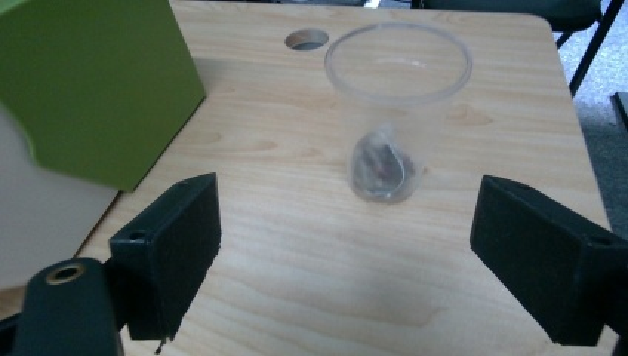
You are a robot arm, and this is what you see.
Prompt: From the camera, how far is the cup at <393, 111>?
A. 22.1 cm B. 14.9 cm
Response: B

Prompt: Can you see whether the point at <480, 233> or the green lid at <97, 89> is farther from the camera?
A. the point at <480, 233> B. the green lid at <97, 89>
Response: B

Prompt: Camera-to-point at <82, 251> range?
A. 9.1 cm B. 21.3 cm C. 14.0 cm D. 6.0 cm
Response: B

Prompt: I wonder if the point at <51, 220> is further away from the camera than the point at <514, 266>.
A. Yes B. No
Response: A

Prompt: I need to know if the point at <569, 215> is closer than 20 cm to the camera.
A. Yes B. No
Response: A

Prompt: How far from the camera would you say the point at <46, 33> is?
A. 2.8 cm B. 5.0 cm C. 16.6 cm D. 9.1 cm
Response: C

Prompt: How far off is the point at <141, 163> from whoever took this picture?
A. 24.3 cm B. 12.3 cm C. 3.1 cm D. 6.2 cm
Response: A

